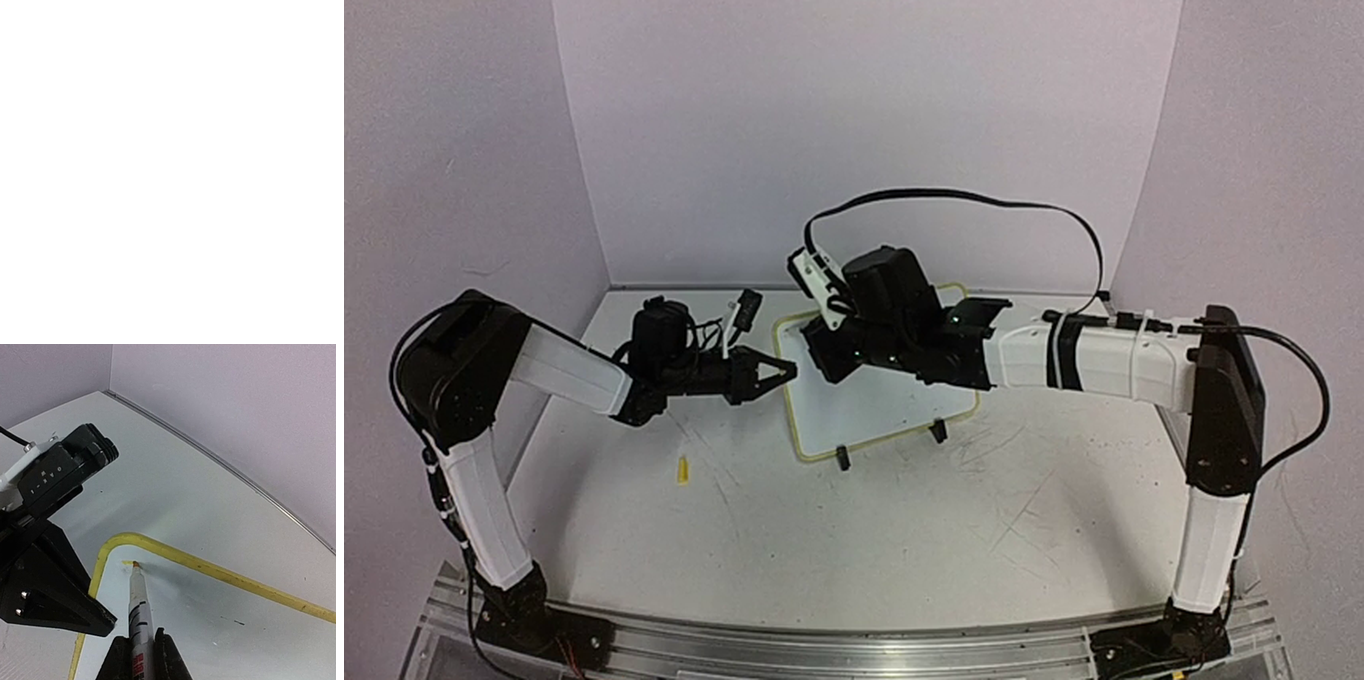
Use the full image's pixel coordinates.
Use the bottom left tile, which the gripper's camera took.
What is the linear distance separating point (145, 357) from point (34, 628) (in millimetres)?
590

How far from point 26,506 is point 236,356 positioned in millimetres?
457

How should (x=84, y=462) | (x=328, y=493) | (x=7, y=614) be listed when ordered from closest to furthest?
(x=84, y=462), (x=7, y=614), (x=328, y=493)

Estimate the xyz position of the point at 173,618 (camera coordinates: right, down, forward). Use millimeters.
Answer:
(4, 67, 156)

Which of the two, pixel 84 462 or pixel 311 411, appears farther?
pixel 311 411

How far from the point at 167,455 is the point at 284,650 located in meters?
0.42

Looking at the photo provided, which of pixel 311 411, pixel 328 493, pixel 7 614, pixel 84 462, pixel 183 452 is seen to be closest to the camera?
pixel 84 462

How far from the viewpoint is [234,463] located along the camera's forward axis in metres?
0.55

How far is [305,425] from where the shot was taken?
40.6cm

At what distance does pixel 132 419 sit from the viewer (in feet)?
1.85

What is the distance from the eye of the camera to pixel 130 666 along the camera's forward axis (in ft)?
0.24

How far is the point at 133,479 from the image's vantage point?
0.45 metres

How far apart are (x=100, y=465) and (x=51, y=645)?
0.25 m

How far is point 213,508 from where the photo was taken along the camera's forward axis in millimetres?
448

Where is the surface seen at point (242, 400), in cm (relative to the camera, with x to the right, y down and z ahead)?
(14.8, -21.5, 46.0)

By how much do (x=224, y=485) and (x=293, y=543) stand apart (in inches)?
6.68

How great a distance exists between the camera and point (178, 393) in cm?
54.5

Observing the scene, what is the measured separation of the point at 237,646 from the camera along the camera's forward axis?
0.507 feet

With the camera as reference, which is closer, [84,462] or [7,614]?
[84,462]

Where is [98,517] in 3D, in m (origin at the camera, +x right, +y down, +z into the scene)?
(-0.106, 0.008, 0.388)

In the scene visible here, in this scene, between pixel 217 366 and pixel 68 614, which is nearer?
pixel 68 614

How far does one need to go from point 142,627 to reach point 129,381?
0.65 metres

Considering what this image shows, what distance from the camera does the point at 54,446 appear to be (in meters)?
0.12
